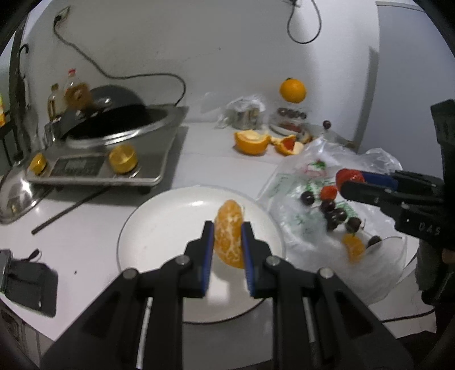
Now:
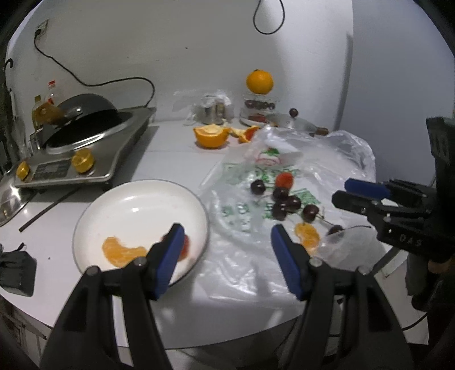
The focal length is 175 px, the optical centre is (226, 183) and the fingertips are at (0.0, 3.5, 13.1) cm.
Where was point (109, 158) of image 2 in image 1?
[156, 159]
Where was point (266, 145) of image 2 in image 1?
[316, 158]
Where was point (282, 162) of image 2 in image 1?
[326, 174]
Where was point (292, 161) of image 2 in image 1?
[333, 173]
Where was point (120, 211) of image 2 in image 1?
[175, 220]
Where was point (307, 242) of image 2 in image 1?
[354, 252]
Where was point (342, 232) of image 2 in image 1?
[380, 243]
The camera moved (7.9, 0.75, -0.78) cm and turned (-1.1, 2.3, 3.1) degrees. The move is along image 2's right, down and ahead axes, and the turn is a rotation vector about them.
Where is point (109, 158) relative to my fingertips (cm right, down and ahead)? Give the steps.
Match in image 1: (156, 159)
Lens distortion: too large to triangulate
Depth by eye: about 23.2 cm
Right of the camera: about -18.6 cm
Down from the camera: about -4.0 cm
From the fingertips = (right, down, depth) - fingertips = (-18.6, -4.0, 23.2) - (0.0, 3.5, 13.1) = (-18.6, -7.5, 10.1) cm
Would closing now pinch that exact spot? no
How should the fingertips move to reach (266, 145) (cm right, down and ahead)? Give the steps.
Match in image 1: (316, 158)
Lens distortion: too large to triangulate
Depth by eye: about 30.4 cm
Right of the camera: about 7.1 cm
Down from the camera: about -6.8 cm
From the fingertips = (right, down, depth) - fingertips = (7.1, -6.8, 30.4) - (0.0, 3.5, 13.1) = (7.1, -10.3, 17.3) cm
Would closing now pinch that exact spot? no
